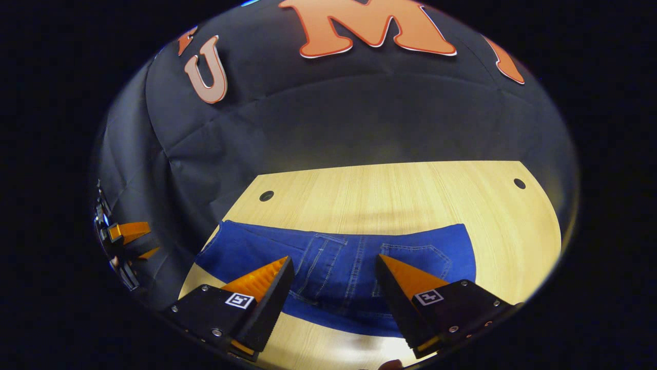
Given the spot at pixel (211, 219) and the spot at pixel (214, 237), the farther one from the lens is the spot at pixel (211, 219).
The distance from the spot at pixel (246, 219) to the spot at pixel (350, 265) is 36.6 centimeters.
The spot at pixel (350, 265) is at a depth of 23.1 centimeters.
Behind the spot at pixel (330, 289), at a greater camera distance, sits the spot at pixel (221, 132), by 27.4 centimeters.
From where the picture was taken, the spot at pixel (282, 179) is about 59.3 centimeters away.
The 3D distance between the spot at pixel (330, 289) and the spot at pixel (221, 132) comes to 62.9 centimeters.
